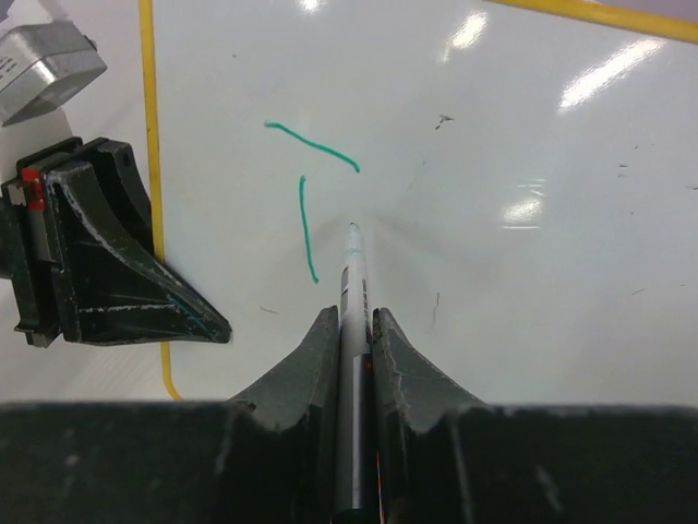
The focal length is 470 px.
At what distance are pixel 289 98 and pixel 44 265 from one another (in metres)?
0.152

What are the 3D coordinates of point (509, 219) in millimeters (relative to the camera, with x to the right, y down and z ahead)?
(75, -19, 216)

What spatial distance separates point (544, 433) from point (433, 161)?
0.621 feet

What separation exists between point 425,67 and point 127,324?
0.674ft

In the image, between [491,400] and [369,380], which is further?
[491,400]

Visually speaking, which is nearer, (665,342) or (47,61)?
(47,61)

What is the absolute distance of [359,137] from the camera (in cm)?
21.3

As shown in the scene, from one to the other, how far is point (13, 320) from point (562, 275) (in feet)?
1.328

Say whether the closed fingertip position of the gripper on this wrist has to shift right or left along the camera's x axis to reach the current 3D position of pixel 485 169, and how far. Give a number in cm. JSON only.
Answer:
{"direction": "right", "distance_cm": 5.8}

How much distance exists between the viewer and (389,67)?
0.195m

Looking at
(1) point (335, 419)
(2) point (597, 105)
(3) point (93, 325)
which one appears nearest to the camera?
(1) point (335, 419)

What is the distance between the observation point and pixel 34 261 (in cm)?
23.7

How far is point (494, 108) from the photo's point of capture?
19.4 cm

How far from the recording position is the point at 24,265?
233 mm

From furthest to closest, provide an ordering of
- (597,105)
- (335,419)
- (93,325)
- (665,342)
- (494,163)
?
(93,325)
(665,342)
(494,163)
(597,105)
(335,419)

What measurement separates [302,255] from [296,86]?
8.6 cm

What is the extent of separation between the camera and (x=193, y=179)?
243 mm

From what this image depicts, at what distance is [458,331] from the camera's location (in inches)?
10.15

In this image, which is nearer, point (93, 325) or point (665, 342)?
point (665, 342)

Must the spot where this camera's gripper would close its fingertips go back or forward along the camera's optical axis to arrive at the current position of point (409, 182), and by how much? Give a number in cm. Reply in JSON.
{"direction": "forward", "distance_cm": 6.9}

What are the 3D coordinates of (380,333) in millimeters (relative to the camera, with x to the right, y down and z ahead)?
(8, 18, 119)

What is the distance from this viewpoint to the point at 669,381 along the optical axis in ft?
0.800

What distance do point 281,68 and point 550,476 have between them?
20.5 cm

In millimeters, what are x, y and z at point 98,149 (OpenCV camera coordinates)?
(-135, -61, 257)

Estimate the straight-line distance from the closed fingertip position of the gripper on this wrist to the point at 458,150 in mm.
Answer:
98

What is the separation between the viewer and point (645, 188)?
0.642 feet

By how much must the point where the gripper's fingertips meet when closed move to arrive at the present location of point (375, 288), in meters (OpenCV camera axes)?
(0.012, -0.003, 0.104)
